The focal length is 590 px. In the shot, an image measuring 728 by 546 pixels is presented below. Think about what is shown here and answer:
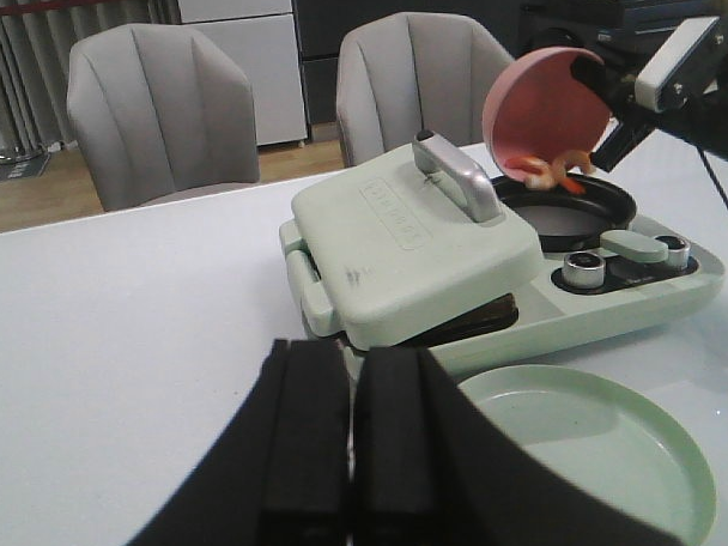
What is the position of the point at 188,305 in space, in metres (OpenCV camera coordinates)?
(-0.190, 0.035, 0.637)

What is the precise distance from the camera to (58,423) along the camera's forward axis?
1.615 feet

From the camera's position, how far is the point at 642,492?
0.391 metres

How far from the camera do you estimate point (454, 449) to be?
0.078 metres

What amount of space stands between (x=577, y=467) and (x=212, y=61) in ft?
4.968

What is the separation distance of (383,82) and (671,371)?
1.071 metres

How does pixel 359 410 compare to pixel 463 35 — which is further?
pixel 463 35

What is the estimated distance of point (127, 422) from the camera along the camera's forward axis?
0.489m

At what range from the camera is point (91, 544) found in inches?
15.48

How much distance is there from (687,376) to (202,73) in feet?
4.898

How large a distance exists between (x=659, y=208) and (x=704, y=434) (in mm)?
397

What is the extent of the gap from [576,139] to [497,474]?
22.66 inches

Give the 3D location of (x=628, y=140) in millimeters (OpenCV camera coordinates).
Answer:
(225, -113, 502)

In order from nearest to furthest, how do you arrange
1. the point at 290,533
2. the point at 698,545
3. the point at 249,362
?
the point at 290,533
the point at 698,545
the point at 249,362

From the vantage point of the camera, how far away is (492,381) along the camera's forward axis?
0.471m

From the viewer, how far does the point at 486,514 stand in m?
0.064

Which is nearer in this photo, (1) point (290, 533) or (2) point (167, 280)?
(1) point (290, 533)

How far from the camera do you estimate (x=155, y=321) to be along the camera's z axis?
614mm

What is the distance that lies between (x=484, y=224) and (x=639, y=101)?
152 millimetres

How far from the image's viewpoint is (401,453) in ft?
0.277

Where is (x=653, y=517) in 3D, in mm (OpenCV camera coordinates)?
(179, 151, 375)

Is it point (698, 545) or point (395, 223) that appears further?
point (395, 223)

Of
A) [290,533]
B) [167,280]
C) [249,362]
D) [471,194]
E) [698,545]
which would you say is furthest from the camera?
[167,280]
